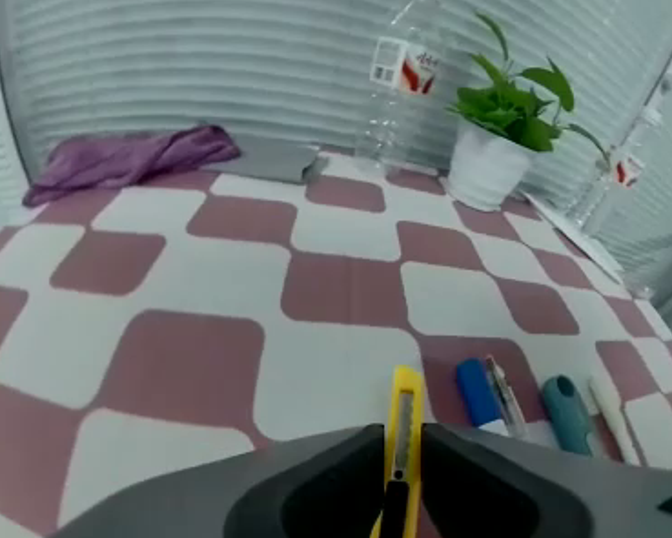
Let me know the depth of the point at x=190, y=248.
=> Estimated at 20.3 centimetres.
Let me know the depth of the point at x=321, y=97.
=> Estimated at 36.3 centimetres.
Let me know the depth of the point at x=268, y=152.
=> Estimated at 33.2 centimetres.
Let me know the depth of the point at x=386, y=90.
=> Estimated at 26.8 centimetres.
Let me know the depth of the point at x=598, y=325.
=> Estimated at 19.6 centimetres.
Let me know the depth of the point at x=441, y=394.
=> Estimated at 13.9 centimetres.
